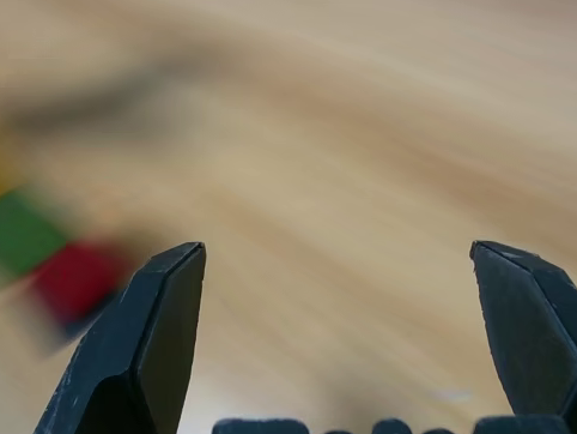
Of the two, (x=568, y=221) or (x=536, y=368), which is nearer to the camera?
(x=536, y=368)

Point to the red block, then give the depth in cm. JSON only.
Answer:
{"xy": [77, 278], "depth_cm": 24.4}

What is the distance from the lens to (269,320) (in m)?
0.21

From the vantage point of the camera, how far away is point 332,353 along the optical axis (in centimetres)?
19.6

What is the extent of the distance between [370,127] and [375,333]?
0.450 ft

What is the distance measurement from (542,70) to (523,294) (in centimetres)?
24.8

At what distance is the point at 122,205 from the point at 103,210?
0.040 ft

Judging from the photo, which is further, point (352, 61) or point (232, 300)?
point (352, 61)

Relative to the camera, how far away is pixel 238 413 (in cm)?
18.7

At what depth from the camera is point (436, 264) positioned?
0.21 metres

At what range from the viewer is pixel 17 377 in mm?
219

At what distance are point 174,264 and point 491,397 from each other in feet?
0.44

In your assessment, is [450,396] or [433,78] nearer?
[450,396]

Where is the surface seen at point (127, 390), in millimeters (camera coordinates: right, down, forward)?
(-28, 30, 79)

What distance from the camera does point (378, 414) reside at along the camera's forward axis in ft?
0.58

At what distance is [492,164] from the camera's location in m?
0.25

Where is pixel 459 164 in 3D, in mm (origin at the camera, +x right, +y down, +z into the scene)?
(91, -28, 253)

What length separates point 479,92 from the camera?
0.948 feet
